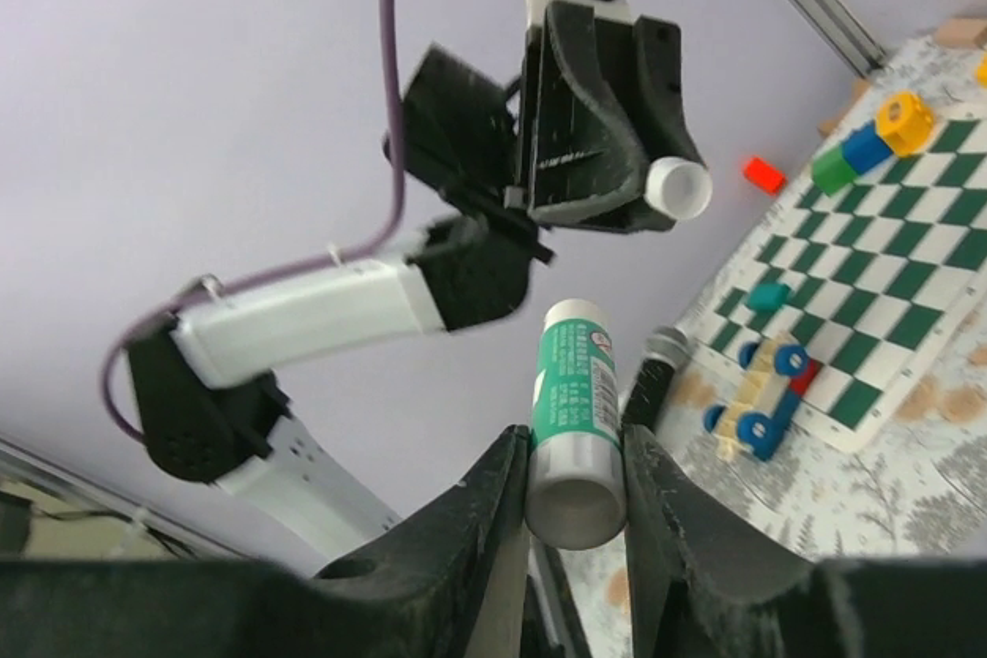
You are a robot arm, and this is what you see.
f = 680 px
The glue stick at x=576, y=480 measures 0.018 m across.
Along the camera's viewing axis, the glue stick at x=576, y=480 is 0.123 m out.
